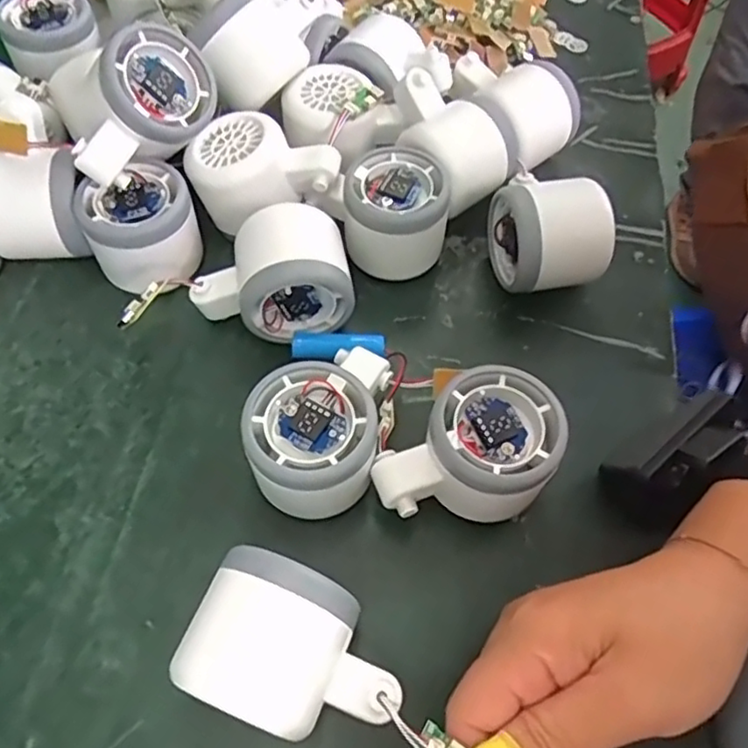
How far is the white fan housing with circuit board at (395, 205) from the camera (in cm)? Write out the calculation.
Edges: (395, 146), (395, 281)
Physical size ≈ 7.8 cm
Apparent size = 281 - 146 = 135 px
Focal length ≈ 640 px
Distance from the camera = focal length × physical size / apparent size = 640 × 7.8 / 135 = 37.0 cm
